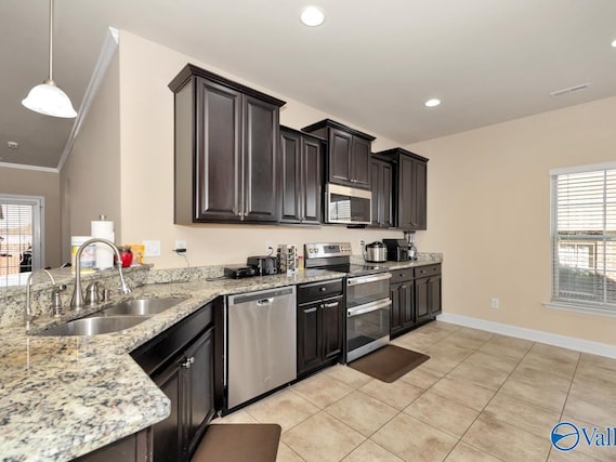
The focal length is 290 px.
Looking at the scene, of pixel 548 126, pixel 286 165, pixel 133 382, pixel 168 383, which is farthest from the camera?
pixel 548 126

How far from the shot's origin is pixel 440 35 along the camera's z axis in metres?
2.13

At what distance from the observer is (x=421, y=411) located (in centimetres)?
210

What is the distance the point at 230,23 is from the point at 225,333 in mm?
2207

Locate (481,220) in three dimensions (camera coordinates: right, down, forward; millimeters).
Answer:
(2415, -151, 3945)

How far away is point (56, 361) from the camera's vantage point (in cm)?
94

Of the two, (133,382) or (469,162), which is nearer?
(133,382)

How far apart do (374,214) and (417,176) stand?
3.78 feet

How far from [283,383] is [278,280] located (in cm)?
82

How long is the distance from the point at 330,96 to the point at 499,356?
334 centimetres

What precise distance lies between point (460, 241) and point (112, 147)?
4284 millimetres

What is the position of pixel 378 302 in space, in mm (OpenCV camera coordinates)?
(784, 791, 3175)

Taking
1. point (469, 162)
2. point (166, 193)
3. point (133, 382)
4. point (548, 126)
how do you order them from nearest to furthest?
point (133, 382), point (166, 193), point (548, 126), point (469, 162)

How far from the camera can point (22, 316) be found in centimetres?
136

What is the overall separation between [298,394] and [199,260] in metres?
1.40

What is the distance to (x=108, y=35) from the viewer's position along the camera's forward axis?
220cm

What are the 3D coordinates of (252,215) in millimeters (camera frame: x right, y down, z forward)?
(-463, -128, 2460)

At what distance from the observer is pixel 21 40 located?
2.30 metres

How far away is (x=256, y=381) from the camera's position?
2.17 m

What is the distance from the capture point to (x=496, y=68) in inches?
100

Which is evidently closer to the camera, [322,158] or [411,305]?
[322,158]

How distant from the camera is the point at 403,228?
4148 mm

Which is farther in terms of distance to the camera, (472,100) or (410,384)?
(472,100)
